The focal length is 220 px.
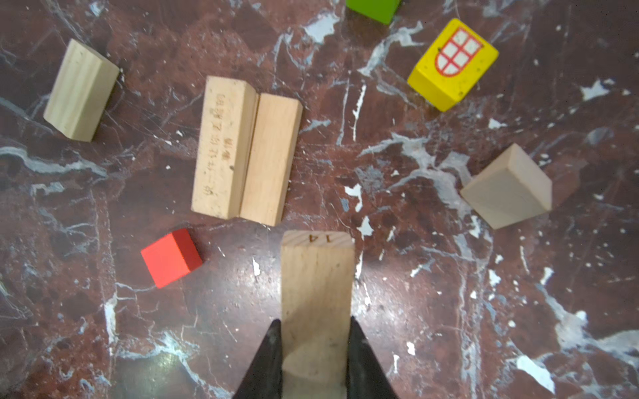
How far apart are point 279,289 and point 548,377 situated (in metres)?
0.178

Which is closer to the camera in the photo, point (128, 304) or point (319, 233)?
point (319, 233)

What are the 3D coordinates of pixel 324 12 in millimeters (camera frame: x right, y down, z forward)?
(9, -113, 143)

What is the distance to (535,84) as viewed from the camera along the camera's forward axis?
0.128m

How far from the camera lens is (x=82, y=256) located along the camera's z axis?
0.192 metres

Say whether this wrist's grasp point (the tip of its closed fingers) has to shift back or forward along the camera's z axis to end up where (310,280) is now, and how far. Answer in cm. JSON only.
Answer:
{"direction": "back", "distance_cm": 1.8}

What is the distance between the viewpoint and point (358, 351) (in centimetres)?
7.2

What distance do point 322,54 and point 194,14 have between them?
0.316 feet

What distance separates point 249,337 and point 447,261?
15.0 cm

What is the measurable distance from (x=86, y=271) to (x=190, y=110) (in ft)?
0.528

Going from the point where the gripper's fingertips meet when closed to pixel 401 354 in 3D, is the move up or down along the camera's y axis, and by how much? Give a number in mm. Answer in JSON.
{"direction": "down", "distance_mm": 48}

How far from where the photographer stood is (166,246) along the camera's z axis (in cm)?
15.9

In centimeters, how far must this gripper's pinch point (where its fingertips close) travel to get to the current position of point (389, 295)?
7.9

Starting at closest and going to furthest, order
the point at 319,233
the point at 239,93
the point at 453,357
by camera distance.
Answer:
the point at 319,233
the point at 239,93
the point at 453,357

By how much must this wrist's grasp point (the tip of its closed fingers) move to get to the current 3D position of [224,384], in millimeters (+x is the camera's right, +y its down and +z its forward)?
(-67, 86, 85)

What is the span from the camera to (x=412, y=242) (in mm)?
146

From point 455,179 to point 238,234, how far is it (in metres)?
0.150

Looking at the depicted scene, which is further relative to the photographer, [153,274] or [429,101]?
[153,274]

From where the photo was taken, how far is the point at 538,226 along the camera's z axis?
134 millimetres

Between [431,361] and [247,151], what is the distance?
0.583ft

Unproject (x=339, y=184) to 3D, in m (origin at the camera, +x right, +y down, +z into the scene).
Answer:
(0.019, -0.011, 0.151)

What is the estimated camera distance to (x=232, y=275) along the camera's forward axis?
6.68 inches

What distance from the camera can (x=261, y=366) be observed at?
0.222ft

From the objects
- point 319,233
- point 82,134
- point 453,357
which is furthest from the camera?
point 82,134

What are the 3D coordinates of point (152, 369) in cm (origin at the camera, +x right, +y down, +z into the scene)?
(-13.3, 13.3, 19.0)

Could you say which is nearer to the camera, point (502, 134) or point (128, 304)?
point (502, 134)

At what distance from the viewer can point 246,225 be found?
165 mm
